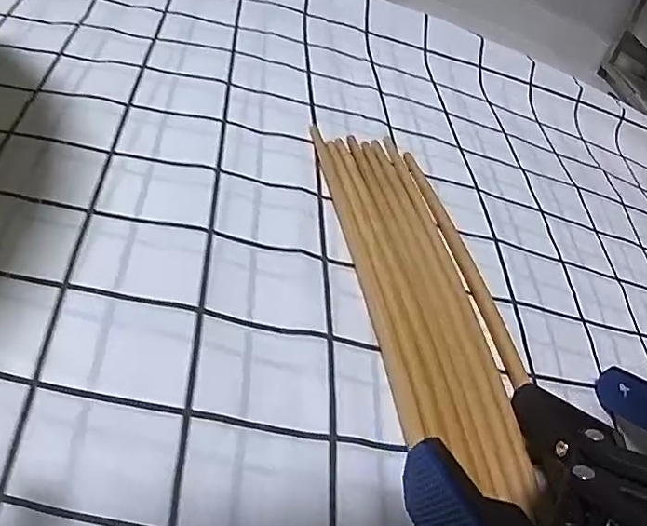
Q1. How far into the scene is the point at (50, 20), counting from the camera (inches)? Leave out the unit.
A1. 11.5

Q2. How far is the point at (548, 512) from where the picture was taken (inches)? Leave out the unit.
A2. 7.1

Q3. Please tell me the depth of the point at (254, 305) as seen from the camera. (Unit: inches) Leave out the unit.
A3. 7.9

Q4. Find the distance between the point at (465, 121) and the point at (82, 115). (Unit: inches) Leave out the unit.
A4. 9.4

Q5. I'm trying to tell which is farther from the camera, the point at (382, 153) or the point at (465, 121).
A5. point at (465, 121)

